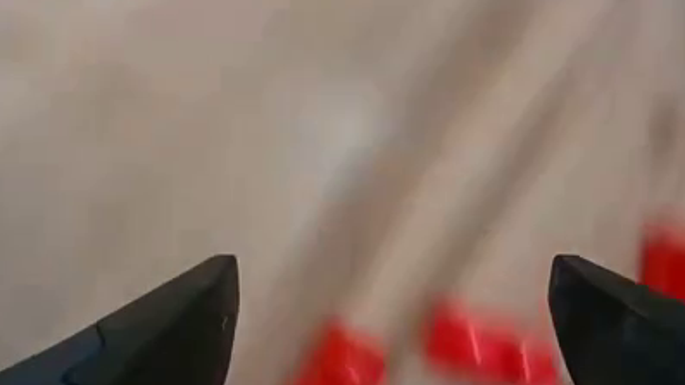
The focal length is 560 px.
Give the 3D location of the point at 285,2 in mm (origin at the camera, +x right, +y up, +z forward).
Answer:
(-29, 96, 283)

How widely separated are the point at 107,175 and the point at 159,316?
0.650ft

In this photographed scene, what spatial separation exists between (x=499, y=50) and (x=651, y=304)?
10.13 inches

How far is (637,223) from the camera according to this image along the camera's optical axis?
1.105 feet

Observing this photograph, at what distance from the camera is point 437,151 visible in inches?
11.91

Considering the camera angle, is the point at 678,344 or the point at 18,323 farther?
the point at 18,323

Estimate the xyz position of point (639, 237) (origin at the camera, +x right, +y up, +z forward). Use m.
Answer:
(0.181, -0.027, 0.337)

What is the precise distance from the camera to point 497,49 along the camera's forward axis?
0.316 metres

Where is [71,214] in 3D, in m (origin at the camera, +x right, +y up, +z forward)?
(-0.121, -0.010, 0.251)

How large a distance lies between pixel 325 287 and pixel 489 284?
93 millimetres

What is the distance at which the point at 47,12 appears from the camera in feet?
0.826

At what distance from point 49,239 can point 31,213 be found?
0.53 inches

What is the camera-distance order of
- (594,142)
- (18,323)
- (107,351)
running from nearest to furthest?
1. (107,351)
2. (18,323)
3. (594,142)

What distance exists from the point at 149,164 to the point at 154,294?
0.616ft

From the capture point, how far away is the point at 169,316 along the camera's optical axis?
77mm

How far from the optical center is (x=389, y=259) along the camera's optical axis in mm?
292

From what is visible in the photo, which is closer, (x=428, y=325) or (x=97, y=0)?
(x=97, y=0)

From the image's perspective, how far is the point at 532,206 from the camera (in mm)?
317

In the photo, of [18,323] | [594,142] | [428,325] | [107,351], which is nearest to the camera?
[107,351]

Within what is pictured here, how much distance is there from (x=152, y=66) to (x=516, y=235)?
21.1 centimetres

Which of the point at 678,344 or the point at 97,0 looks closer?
the point at 678,344

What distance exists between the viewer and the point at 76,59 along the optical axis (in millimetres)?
254

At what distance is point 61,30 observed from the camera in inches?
9.97
